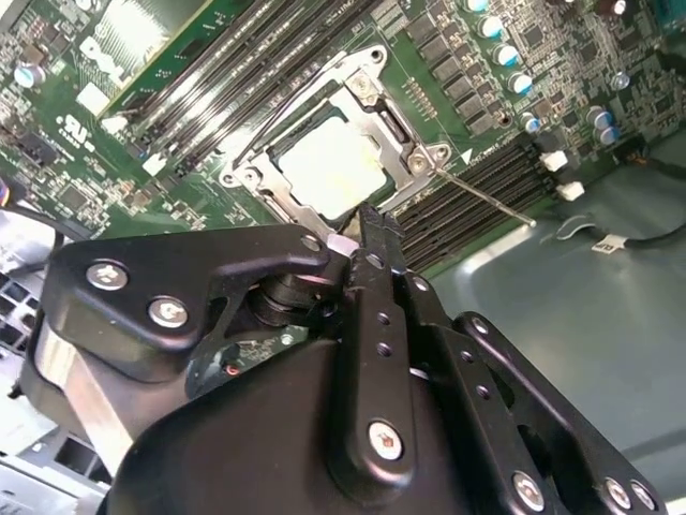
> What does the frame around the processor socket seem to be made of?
Silvery metal.
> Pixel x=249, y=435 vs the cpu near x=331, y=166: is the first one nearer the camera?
yes
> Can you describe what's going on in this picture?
A black robotic hand with several jointed fingers reaches over a green circuit board inside what looks like a computer or server chassis. Its fingertips are near a processor socket with a metal frame, with rows of long slots on either side. A grey panel and a few cables can be seen to the right.
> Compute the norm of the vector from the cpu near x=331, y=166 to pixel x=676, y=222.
151 millimetres
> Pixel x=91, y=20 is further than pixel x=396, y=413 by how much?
112 millimetres
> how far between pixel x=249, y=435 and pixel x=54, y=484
245 millimetres
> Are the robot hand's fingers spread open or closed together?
They look mostly closed together.
